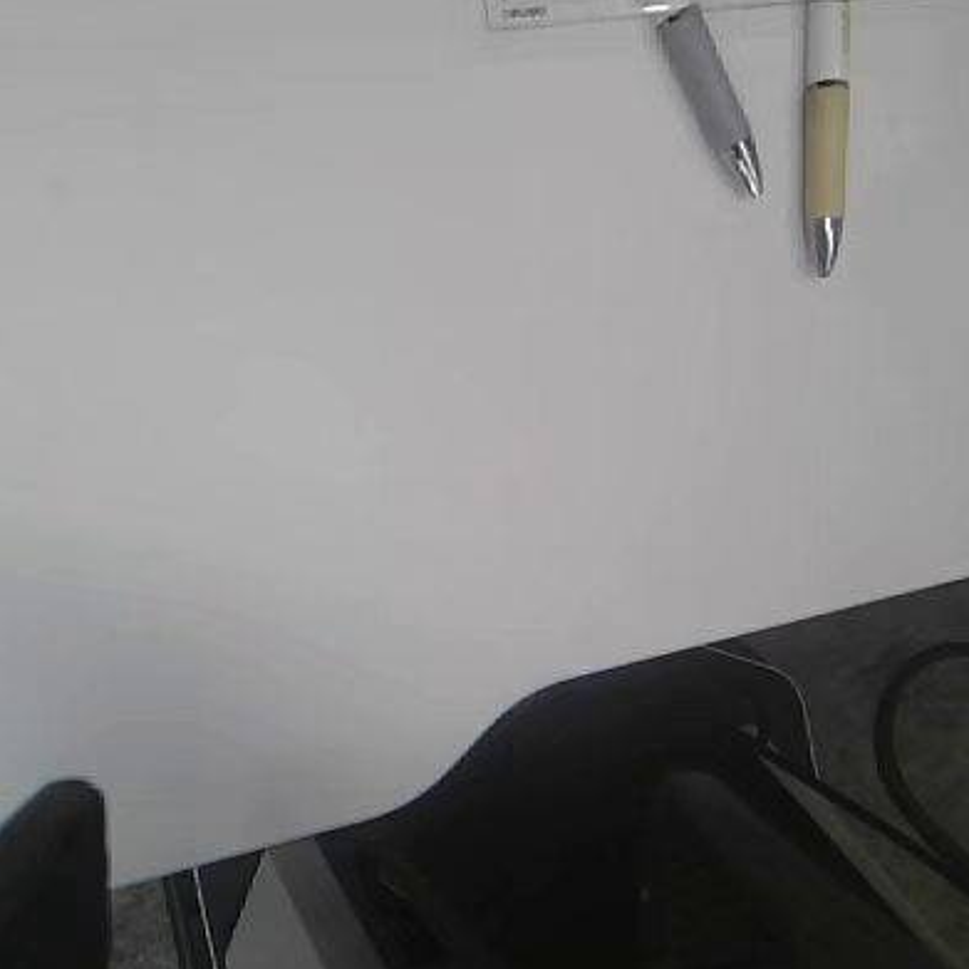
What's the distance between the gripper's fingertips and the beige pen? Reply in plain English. Around 30.7 cm to the beige pen.
